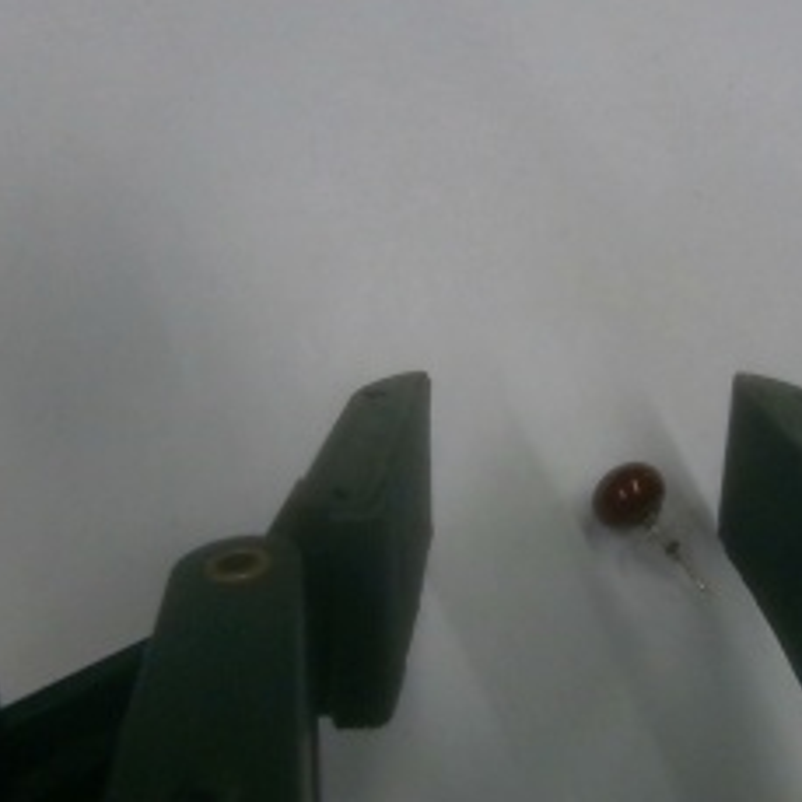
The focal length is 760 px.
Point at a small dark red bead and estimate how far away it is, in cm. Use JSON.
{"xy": [632, 488], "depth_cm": 11.4}
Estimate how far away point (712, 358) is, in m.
0.13
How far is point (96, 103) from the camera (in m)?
0.16
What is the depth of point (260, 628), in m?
0.06
